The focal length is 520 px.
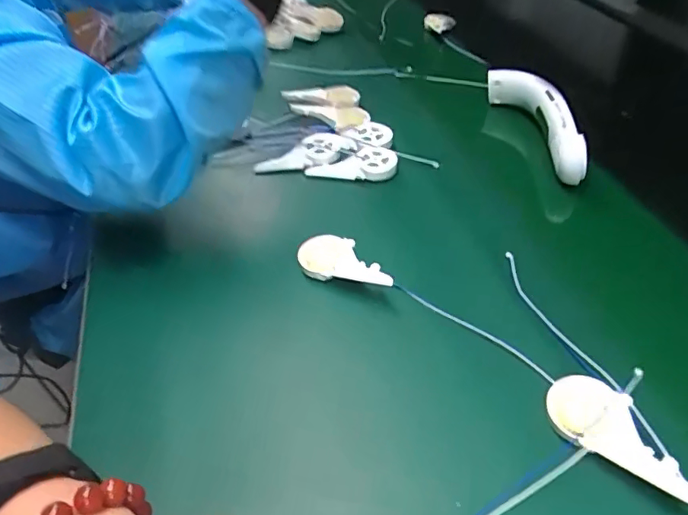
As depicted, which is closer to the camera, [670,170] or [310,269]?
[310,269]

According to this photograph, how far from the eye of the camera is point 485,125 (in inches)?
27.23

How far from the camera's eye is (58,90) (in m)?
0.416

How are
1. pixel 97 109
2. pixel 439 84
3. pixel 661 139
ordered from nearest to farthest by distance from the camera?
pixel 97 109
pixel 661 139
pixel 439 84

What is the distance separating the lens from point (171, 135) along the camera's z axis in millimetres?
425

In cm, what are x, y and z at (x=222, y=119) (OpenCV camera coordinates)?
(-9.9, -11.2, 42.7)

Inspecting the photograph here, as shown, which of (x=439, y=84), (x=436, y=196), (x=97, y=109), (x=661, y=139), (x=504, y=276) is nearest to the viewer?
(x=97, y=109)

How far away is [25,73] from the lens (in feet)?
1.363

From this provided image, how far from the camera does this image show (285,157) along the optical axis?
22.64 inches

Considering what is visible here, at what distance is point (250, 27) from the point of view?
435 millimetres

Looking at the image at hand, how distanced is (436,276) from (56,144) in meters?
0.350

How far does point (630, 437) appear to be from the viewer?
315 mm

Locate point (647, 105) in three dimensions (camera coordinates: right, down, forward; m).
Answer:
(0.334, -0.168, 0.579)

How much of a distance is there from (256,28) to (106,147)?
0.515 ft

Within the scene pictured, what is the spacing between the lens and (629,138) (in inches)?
23.84

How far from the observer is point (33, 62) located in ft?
1.373

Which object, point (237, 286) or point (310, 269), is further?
point (237, 286)

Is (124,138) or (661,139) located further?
(661,139)

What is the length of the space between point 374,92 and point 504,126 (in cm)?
19.7

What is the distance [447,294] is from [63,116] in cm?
36.8

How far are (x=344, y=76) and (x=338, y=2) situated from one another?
151 mm

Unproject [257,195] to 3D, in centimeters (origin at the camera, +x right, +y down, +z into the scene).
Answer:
(-9.4, -6.7, 57.4)

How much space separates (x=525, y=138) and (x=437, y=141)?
0.520 ft
